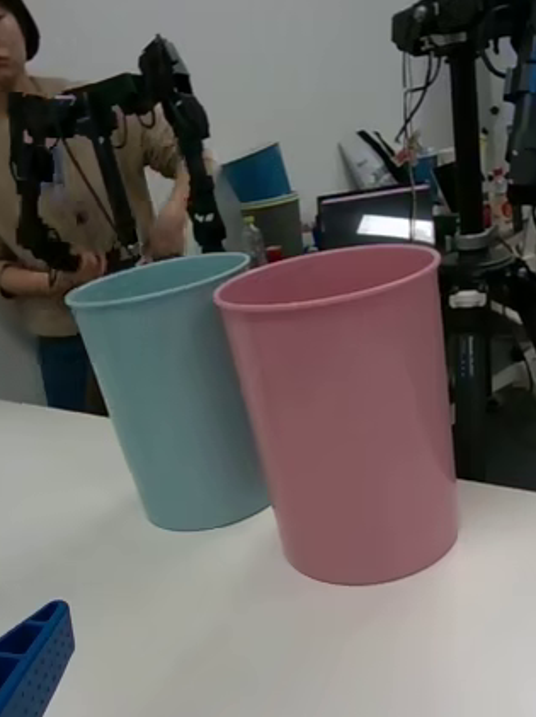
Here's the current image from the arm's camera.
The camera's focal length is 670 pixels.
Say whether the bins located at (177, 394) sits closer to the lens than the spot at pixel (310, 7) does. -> yes
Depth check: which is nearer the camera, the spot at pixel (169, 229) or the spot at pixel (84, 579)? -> The spot at pixel (84, 579) is in front.
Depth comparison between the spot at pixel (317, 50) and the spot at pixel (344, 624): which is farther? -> It would be the spot at pixel (317, 50).
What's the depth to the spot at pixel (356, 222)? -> About 1454 mm from the camera.
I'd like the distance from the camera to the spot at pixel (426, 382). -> The camera is 452 mm from the spot at pixel (426, 382).
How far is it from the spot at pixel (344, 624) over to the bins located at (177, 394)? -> About 232 mm, straight-line.
